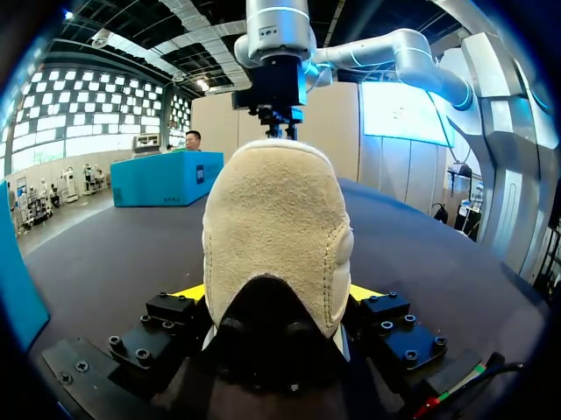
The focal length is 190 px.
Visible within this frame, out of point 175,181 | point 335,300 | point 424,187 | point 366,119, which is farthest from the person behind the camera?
point 424,187

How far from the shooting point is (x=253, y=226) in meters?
0.07

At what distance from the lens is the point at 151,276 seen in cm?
16.0

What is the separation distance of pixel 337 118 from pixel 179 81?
19.651 ft

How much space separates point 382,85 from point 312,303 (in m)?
2.25

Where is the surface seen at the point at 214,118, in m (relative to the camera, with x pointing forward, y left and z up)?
(2.304, 0.932, 1.384)

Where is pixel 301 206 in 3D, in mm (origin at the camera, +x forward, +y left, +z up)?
(64, -8, 3)

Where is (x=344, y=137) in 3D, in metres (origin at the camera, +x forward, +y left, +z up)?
(2.010, -0.787, 0.927)

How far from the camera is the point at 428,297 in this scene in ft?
0.41

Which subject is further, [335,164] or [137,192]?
[335,164]

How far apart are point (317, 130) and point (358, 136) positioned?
502 mm

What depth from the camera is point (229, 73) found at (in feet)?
13.71

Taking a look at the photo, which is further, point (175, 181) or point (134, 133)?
point (134, 133)

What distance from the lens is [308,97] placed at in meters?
1.95

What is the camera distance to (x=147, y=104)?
421.8 cm

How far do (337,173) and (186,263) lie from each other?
7.260 feet

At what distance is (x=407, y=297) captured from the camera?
13.5 centimetres

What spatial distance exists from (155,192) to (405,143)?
2668 mm

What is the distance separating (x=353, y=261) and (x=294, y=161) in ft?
0.59

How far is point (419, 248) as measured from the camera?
0.741 feet

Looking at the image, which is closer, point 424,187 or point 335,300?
point 335,300

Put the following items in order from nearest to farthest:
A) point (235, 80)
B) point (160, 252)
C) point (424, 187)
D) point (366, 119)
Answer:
1. point (160, 252)
2. point (366, 119)
3. point (424, 187)
4. point (235, 80)

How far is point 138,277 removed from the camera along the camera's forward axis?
6.04 inches
